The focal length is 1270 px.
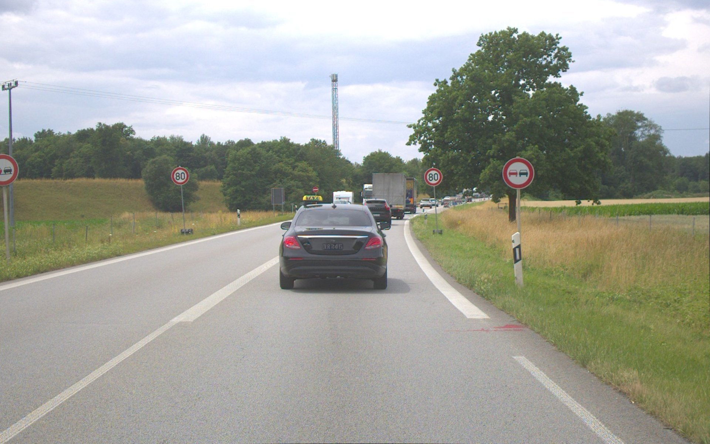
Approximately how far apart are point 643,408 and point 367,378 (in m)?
2.45

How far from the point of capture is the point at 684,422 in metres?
8.28

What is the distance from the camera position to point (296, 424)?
8467 mm

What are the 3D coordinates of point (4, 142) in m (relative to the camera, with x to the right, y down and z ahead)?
(-8.26, -1.77, 30.03)

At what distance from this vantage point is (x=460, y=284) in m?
23.1

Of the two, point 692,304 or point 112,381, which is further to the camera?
point 692,304

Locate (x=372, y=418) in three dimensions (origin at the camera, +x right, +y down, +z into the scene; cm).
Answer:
(14, 139, 881)

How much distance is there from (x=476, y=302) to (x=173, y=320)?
504cm

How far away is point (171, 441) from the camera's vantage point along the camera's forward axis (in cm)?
798

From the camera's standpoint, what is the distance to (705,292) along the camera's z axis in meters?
20.7

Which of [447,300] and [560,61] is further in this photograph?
[560,61]

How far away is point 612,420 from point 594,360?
2.70 meters

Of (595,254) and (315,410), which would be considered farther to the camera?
(595,254)

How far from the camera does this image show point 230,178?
53490 mm

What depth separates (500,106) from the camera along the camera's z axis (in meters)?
72.8

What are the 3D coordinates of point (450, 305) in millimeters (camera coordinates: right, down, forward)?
(1394, 1241, 17964)

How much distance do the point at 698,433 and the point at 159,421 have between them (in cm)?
354

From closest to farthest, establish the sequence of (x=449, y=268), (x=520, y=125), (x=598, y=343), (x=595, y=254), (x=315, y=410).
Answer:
1. (x=315, y=410)
2. (x=598, y=343)
3. (x=449, y=268)
4. (x=595, y=254)
5. (x=520, y=125)

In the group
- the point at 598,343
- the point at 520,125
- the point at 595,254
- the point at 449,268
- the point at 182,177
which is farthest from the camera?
the point at 520,125

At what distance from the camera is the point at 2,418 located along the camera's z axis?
8.58m

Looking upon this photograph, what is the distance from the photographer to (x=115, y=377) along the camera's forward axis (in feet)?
34.8

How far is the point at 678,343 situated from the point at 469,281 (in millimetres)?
10651

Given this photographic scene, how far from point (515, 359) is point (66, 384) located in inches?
165
